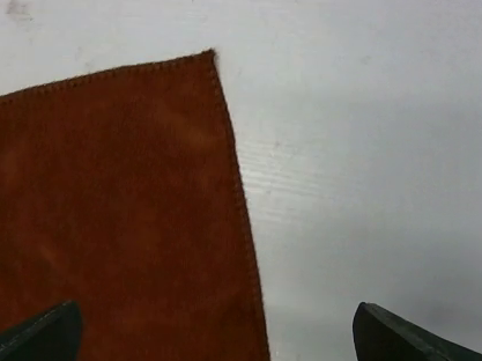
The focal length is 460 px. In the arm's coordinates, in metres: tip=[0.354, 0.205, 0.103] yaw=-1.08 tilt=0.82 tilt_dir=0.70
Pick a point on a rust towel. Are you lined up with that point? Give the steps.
Rust towel: at (89, 189)
Spot straight below the gripper: (252, 271)
Offset right in the picture: about -0.094 m
Offset up in the picture: about 0.045 m
Picture right, in the arm's axes = (cos(yaw), sin(yaw)) = (cos(-1.08), sin(-1.08)) = (0.471, -0.882)
Picture up, in the arm's axes = (-sin(yaw), cos(yaw)) = (0.882, 0.471)
Move = offset right * picture right + offset up * picture up = -0.094 * (0.471, -0.882) + 0.045 * (0.882, 0.471) = (-0.005, 0.104) m
New position = tip + move = (0.354, 0.205) + (-0.005, 0.104) = (0.349, 0.309) m
Distance to move = sqrt((-0.005)^2 + 0.104^2) = 0.104 m
Lined up (within 0.02 m)? 0.104 >= 0.02, so no
